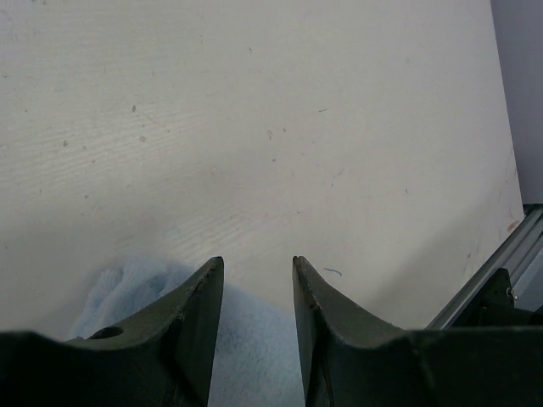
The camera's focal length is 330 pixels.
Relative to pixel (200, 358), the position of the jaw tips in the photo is higher.
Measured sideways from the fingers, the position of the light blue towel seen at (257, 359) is 0.2 in left.
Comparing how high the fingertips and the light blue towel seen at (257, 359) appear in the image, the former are higher.
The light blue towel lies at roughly 9.2 in from the camera.
